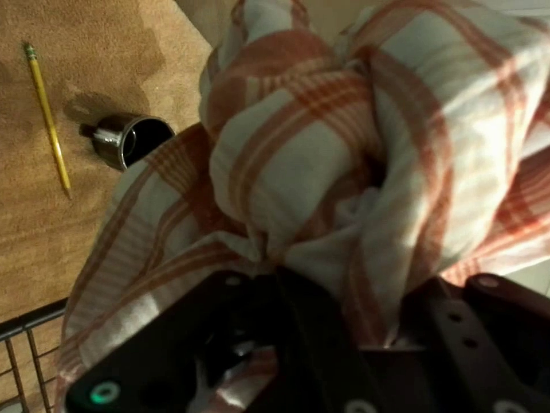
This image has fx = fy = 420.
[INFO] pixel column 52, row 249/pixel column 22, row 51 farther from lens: Pixel column 52, row 249
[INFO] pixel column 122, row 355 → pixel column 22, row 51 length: 43.4 cm
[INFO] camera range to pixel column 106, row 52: 47.2 cm
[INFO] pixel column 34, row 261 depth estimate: 48.4 cm
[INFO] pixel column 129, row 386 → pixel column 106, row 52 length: 47.4 cm
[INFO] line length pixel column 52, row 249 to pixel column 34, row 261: 2.4 cm
